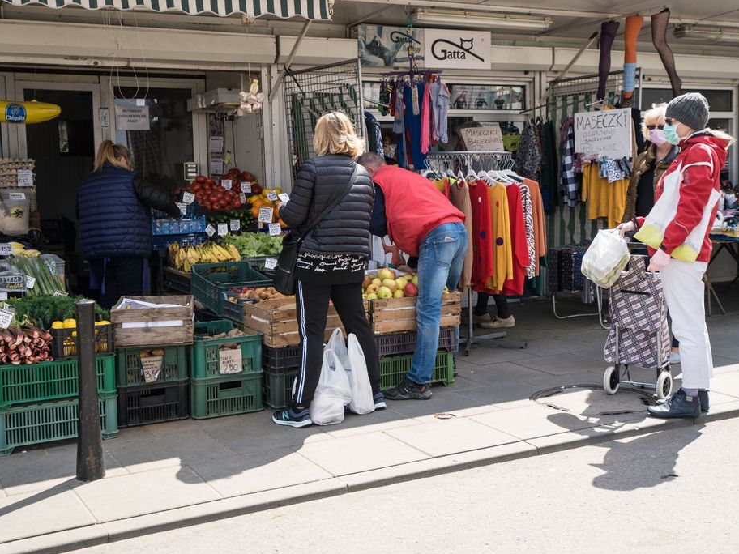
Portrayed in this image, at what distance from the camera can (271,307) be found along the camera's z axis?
651 centimetres

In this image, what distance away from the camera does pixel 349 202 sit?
5957 mm

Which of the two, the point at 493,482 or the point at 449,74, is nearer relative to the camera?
the point at 493,482

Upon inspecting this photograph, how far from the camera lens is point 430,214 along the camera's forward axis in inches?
267

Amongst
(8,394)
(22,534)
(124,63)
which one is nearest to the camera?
(22,534)

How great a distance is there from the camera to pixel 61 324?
593cm

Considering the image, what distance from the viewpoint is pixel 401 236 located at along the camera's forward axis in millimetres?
6885

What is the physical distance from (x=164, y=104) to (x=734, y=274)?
855 centimetres

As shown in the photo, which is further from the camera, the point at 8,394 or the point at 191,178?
the point at 191,178

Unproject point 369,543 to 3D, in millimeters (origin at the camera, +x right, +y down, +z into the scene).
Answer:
(3, 1300, 4330)

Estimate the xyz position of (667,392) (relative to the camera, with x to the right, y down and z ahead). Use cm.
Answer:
(222, 86, 654)

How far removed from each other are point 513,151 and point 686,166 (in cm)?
493

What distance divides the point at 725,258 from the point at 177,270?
8275 millimetres

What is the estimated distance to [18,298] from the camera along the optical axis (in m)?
6.98

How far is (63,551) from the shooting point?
4376 mm

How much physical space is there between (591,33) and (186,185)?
17.2 ft

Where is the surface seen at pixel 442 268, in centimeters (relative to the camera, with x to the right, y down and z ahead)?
(57, -7, 683)

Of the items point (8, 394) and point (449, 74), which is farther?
point (449, 74)

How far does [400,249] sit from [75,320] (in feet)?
8.97

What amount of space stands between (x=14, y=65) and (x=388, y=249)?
4054 millimetres

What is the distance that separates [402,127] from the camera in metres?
9.32

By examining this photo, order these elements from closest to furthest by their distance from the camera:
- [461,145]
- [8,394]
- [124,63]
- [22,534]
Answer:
[22,534], [8,394], [124,63], [461,145]

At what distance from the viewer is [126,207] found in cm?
783
